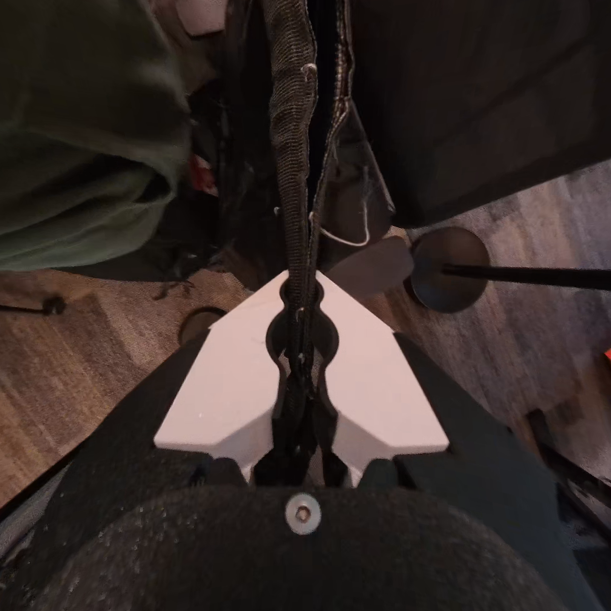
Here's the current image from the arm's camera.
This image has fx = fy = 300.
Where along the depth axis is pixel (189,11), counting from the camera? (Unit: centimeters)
~51.4 centimeters
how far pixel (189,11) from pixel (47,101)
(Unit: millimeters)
~516 millimeters
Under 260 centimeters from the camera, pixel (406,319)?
yes
